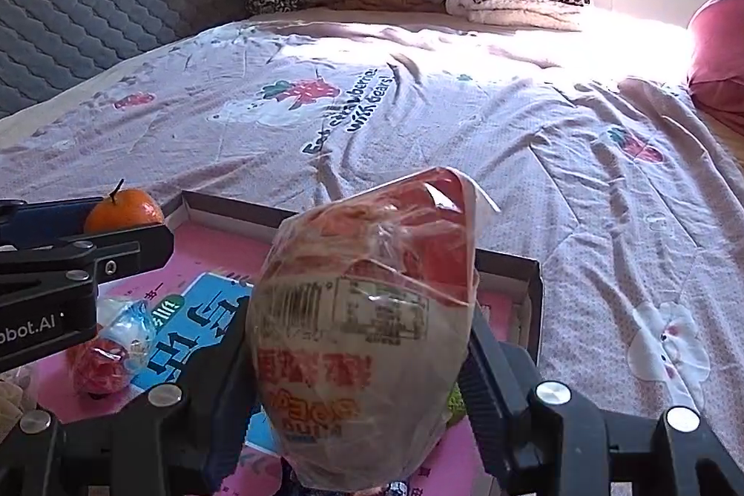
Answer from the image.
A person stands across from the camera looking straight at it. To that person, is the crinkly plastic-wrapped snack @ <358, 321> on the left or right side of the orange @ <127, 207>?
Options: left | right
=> left
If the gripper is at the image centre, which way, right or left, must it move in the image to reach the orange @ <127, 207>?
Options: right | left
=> left
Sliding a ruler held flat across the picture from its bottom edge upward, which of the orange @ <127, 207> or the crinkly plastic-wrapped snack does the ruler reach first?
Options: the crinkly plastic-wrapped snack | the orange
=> the crinkly plastic-wrapped snack
